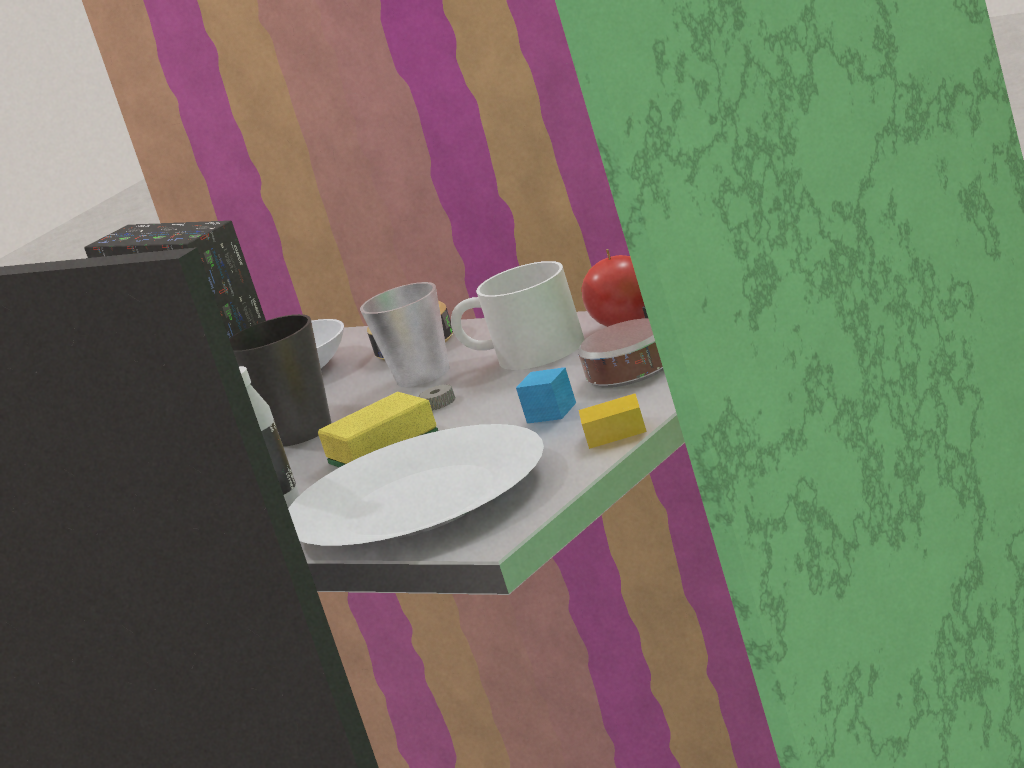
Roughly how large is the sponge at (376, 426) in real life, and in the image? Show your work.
Real span ≈ 10.4 cm
Edge pixels: (323, 446), (430, 406)
Apparent span = √((430 − 323)² + (446 − 406)²) = 114 px
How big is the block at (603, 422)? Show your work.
Real span ≈ 5.1 cm
Edge pixels: (583, 429), (640, 412)
Apparent span = √((640 − 583)² + (429 − 412)²) = 59 px
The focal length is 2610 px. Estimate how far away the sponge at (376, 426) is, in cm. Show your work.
Depth = focal length × real span ÷ apparent span = 2610 × 10.4 ÷ 114 = 238.1 cm
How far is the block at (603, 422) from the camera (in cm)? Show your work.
Depth = focal length × real span ÷ apparent span = 2610 × 5.1 ÷ 59 = 225.6 cm
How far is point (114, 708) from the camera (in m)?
2.044
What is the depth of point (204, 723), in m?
1.988
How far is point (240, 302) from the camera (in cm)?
252.2
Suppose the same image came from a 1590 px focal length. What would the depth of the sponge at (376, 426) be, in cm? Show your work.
Depth = focal length × real span ÷ apparent span = 1590 × 10.4 ÷ 114 = 145.1 cm
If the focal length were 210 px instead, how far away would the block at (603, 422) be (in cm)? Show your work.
Depth = focal length × real span ÷ apparent span = 210 × 5.1 ÷ 59 = 18.2 cm
